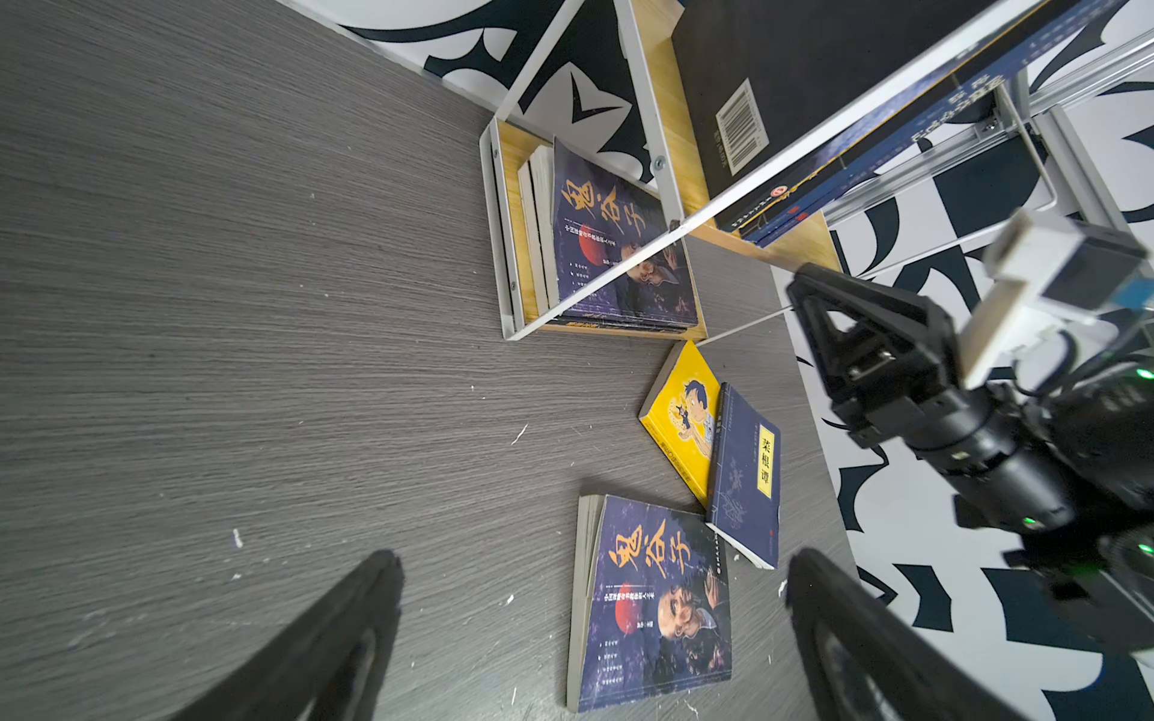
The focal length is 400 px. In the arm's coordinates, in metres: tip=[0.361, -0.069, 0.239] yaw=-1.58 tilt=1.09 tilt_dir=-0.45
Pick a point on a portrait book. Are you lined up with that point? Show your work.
Portrait book: at (651, 641)
Where the gripper would land if lowered vertically: (356, 568)
Gap right in the image ≈ 0.258 m
Gap up in the image ≈ -0.060 m
Image right, in the arm's axes = (cos(yaw), sin(yaw)) = (cos(-1.58), sin(-1.58)) = (-0.009, -1.000)
Image up, in the arm's axes = (-sin(yaw), cos(yaw)) = (1.000, -0.009)
Move = gap right × image right + gap up × image up = 0.258 × (-0.009, -1.000) + (-0.060) × (1.000, -0.009) = (-0.062, -0.257) m
Target = tip + move = (0.361, -0.069) + (-0.062, -0.257) = (0.299, -0.326) m
Length of the move = √((-0.062)² + (-0.257)²) = 0.264 m
Lined up (within 0.02 m)? 0.264 ≥ 0.02, so no
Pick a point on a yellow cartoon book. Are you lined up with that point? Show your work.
Yellow cartoon book: at (679, 409)
Where the gripper would land if lowered vertically: (356, 568)
Gap right in the image ≈ 0.317 m
Gap up in the image ≈ 0.156 m
Image right, in the arm's axes = (cos(yaw), sin(yaw)) = (cos(-1.58), sin(-1.58)) = (-0.009, -1.000)
Image up, in the arm's axes = (-sin(yaw), cos(yaw)) = (1.000, -0.009)
Move = gap right × image right + gap up × image up = 0.317 × (-0.009, -1.000) + 0.156 × (1.000, -0.009) = (0.153, -0.318) m
Target = tip + move = (0.361, -0.069) + (0.153, -0.318) = (0.514, -0.387) m
Length of the move = √(0.153² + (-0.318)²) = 0.353 m
Lined up (within 0.02 m)? 0.353 ≥ 0.02, so no
